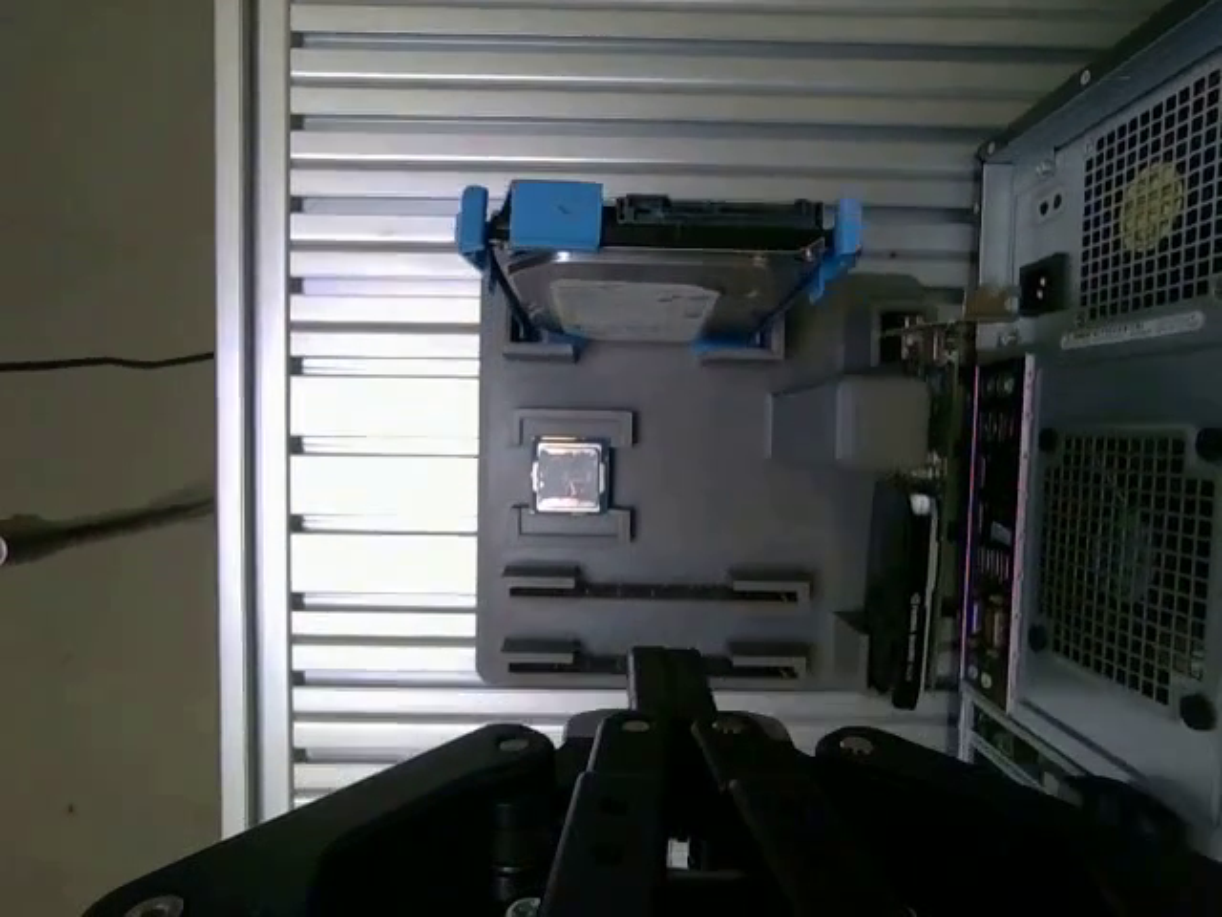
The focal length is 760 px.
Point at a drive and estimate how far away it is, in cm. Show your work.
Pixel: (650, 289)
Edge pixels: (464, 254), (830, 279)
Size in the image = √((830 - 464)² + (279 - 254)²) = 367 px
Physical size ≈ 11.5 cm
Depth = focal length × physical size / size in the image = 760 × 11.5 / 367 = 23.8 cm
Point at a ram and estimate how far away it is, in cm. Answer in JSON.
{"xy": [669, 591], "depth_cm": 36.8}
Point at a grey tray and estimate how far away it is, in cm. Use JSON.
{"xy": [707, 459], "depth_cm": 36.8}
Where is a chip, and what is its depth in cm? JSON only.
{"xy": [569, 478], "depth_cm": 35.7}
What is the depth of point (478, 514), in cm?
37.0
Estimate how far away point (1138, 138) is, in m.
0.276
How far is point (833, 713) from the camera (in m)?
0.383
